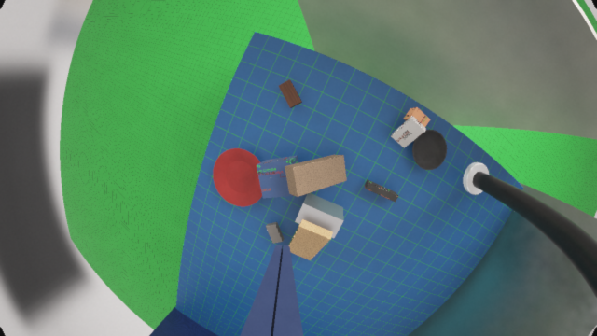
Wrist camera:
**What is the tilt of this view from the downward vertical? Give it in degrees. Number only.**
15

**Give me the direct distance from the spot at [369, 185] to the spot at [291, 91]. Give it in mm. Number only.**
292

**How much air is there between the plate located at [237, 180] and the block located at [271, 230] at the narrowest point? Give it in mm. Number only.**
72

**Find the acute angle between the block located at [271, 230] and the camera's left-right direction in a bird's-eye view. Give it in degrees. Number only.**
71

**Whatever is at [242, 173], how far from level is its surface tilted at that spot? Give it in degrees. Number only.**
0

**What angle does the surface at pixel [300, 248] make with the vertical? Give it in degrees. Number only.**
57

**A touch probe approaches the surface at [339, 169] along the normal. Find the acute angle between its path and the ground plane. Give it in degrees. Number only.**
50

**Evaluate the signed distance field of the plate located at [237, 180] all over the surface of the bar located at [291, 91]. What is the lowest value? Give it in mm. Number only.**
150

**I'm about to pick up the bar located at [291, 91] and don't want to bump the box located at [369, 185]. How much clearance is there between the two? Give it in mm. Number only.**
249

